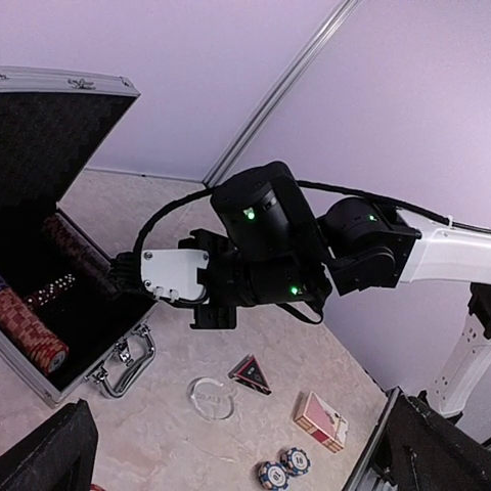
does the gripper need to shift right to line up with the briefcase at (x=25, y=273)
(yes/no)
No.
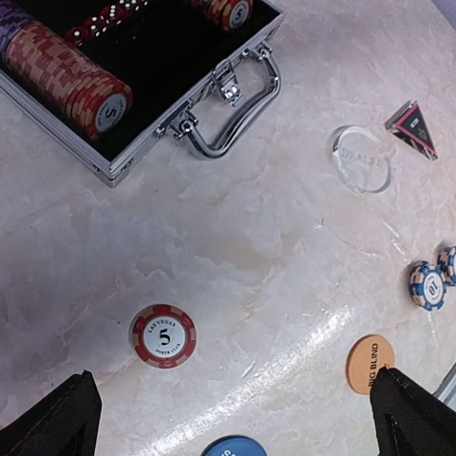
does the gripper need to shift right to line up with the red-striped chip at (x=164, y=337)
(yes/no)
No.
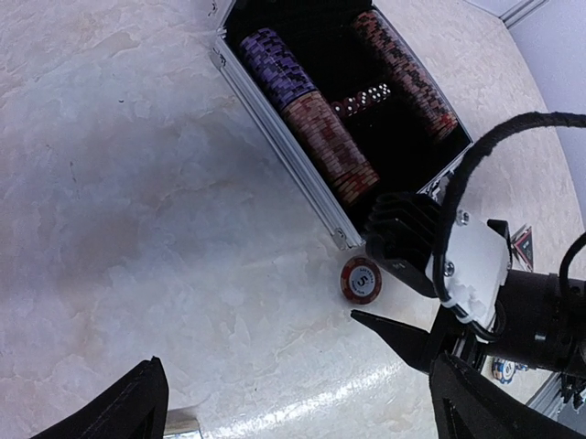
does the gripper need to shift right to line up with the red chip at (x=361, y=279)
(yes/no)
Yes.
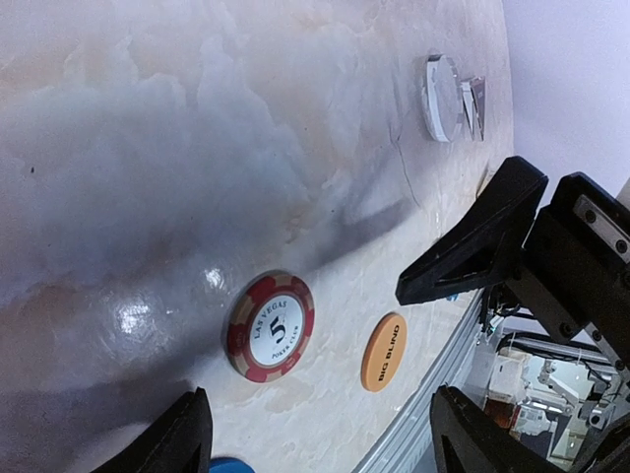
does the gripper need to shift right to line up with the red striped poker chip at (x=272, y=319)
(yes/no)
No.
